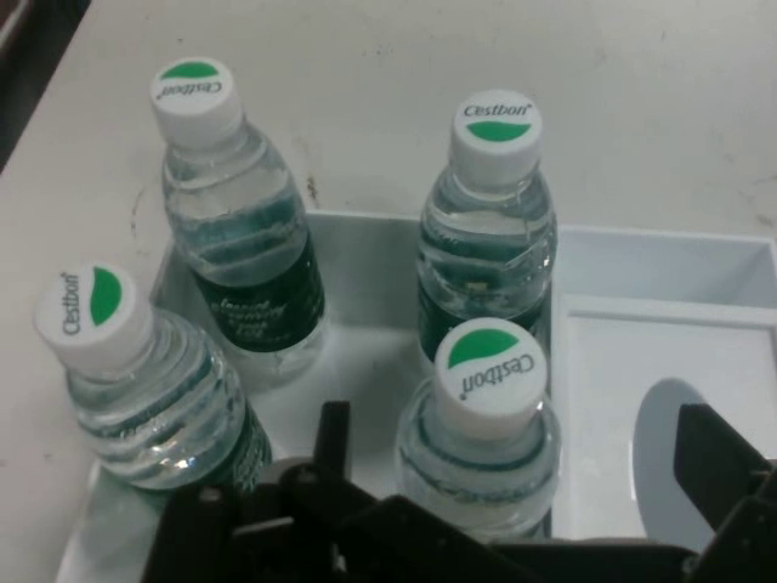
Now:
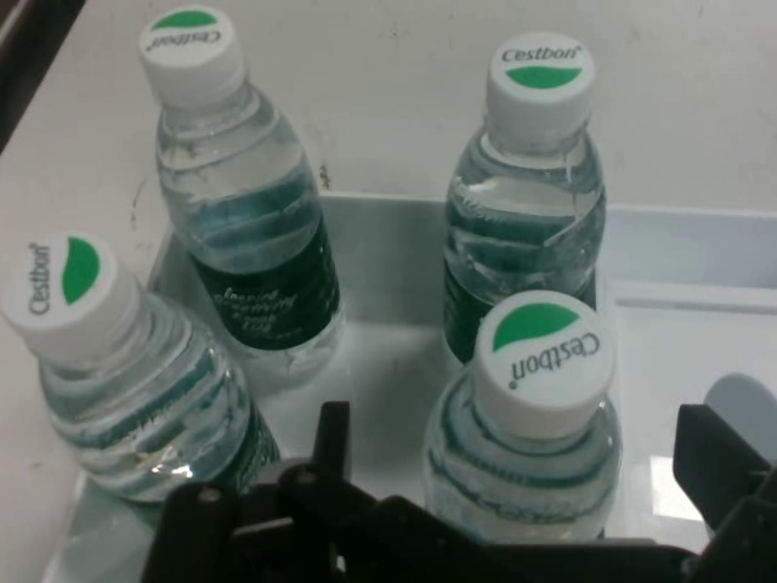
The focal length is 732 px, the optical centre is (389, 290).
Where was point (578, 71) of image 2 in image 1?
[527, 126]
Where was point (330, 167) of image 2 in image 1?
[317, 178]
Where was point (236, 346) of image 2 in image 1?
[230, 348]
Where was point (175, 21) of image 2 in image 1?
[181, 71]
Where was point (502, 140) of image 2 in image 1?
[465, 179]
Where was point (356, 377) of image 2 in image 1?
[339, 376]
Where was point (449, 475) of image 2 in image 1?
[416, 466]
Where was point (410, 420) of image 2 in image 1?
[388, 416]
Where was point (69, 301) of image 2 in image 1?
[97, 324]
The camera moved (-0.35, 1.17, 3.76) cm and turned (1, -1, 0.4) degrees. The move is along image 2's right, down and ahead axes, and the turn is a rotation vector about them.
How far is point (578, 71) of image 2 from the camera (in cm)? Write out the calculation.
Match in image 1: (527, 126)
Lens distortion: small
With the camera's turn undone = (527, 126) rotated by (-1, 1, -0.4) degrees = (539, 138)
Shift in y = 138 - 71 = 67 px
Pixels from centre = 138 - 290 = -152 px
Depth = (focal length * move down - pixels from centre * move ahead) / shift = (732 * 1.17 - (-152) * 3.76) / 67 = (856.44 - (-571.52)) / 67 = 1427.96 / 67 = 21.3 cm
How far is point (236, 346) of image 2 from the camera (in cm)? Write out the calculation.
Match in image 1: (230, 348)
Lens distortion: small
With the camera's turn undone = (230, 348) rotated by (-1, 1, -0.4) degrees = (244, 362)
Shift in y = 362 - 346 = 16 px
Pixels from centre = 362 - 290 = 72 px
Depth = (focal length * move down - pixels from centre * move ahead) / shift = (732 * 1.17 - 72 * 3.76) / 16 = (856.44 - 270.72) / 16 = 585.72 / 16 = 36.6 cm
